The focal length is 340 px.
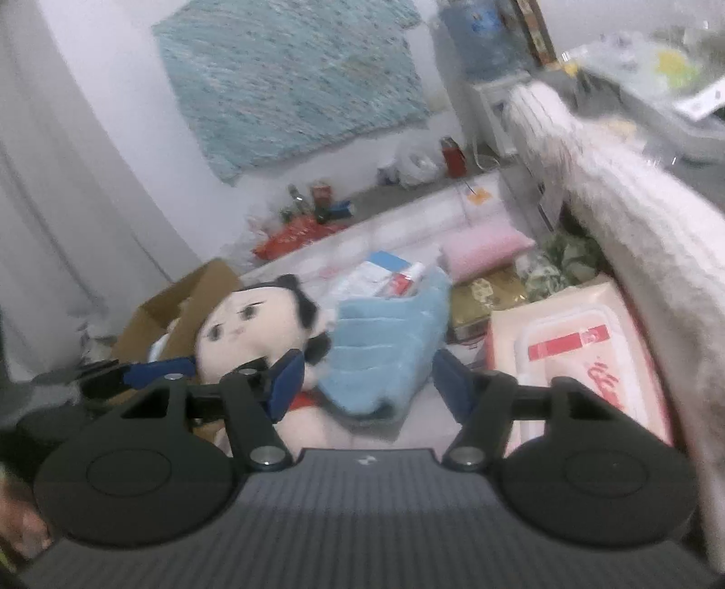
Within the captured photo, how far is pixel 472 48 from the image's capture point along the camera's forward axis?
1.161 metres

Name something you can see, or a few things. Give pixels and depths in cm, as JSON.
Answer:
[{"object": "glossy plastic wipes pack", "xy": [576, 358], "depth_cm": 17.4}]

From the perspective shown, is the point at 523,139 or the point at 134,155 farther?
the point at 134,155

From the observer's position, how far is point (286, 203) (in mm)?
1861

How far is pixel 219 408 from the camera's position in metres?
0.081

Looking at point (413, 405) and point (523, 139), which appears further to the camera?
point (523, 139)

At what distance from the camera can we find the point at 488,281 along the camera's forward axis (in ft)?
0.981

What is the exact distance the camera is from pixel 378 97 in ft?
4.985

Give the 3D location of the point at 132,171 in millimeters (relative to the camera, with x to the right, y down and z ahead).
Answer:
(-1082, -503, 1219)

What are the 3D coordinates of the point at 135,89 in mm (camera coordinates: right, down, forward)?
(-1227, -1008, 1251)

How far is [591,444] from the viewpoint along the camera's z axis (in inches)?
2.05

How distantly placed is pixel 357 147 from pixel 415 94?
420 millimetres

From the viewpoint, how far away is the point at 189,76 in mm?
1427

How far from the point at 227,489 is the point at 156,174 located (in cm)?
175.0

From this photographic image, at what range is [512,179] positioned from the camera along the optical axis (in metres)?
0.433

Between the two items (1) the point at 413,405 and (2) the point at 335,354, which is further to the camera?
(2) the point at 335,354

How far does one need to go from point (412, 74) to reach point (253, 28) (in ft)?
2.815

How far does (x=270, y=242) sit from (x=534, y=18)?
1.612 metres
